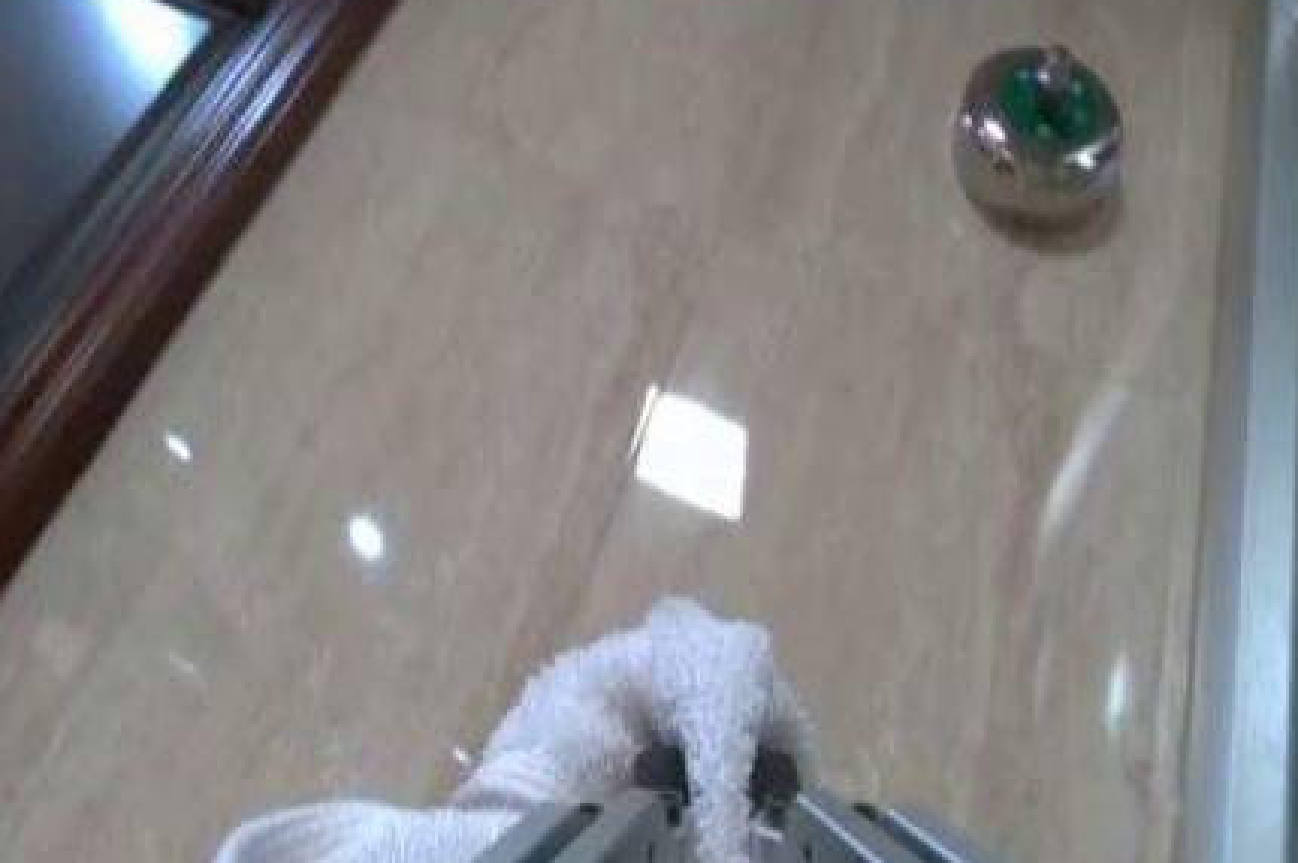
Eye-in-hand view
Before I do anything, I need to know how wide the metal knob near (1039,131) is. No need to be exact. Answer in a sentence. To grasp the metal knob near (1039,131), the gripper must open about 9 cm.
